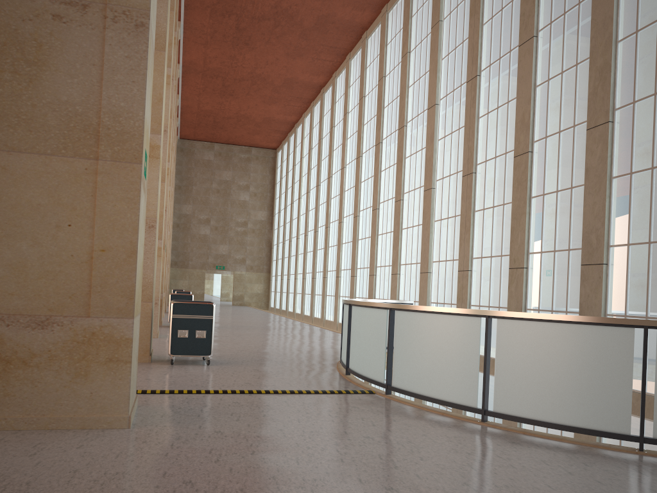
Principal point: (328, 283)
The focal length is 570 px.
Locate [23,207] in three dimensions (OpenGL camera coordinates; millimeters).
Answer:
(-3892, 978, -7244)

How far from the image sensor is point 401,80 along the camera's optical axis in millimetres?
27459

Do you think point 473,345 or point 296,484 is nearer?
point 296,484

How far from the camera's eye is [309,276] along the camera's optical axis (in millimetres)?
44597

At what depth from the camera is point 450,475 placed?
619 centimetres

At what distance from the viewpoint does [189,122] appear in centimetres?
5385

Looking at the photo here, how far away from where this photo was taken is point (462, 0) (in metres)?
21.9

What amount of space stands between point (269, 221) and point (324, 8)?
33193 mm

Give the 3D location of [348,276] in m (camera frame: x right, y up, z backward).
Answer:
(1.20, 0.41, -34.79)

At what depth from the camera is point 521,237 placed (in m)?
17.2

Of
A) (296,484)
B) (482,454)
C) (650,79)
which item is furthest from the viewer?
(650,79)

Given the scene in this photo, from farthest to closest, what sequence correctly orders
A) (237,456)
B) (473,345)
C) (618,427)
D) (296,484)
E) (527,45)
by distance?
(527,45), (473,345), (618,427), (237,456), (296,484)

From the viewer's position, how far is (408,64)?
2684 cm

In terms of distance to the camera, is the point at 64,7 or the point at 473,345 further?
the point at 473,345

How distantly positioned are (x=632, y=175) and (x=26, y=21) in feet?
41.2

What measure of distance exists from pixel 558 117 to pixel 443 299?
8442mm

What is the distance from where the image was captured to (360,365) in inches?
478

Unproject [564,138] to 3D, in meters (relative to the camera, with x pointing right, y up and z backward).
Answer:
(6.55, 4.01, -15.74)

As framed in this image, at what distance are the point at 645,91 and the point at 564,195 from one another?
3341mm

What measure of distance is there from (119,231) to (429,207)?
1775 cm

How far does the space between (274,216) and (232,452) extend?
56.0 meters

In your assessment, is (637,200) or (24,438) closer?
(24,438)

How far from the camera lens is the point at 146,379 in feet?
37.5
